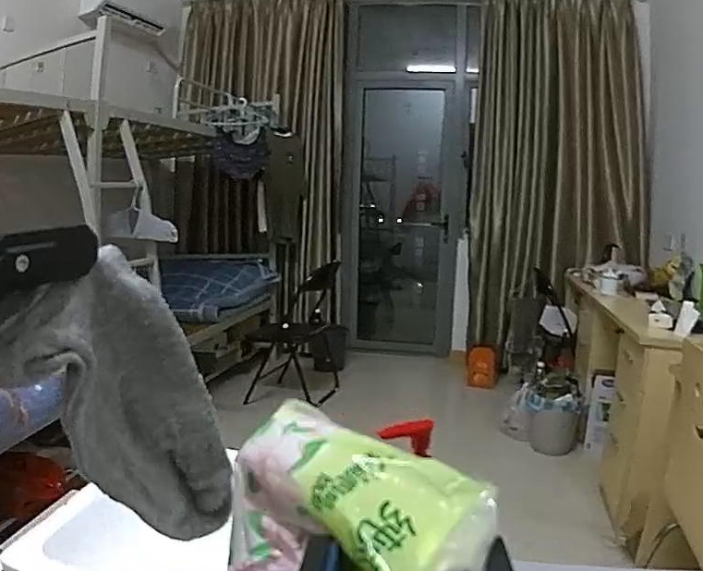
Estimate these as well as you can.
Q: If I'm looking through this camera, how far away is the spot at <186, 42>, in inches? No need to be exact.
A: 154
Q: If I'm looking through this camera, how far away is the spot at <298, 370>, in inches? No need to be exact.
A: 126
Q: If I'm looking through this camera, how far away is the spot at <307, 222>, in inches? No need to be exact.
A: 150
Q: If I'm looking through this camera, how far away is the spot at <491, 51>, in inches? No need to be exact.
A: 135
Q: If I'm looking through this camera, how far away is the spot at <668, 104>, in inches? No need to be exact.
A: 113
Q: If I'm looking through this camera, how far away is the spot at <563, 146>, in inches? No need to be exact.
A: 133
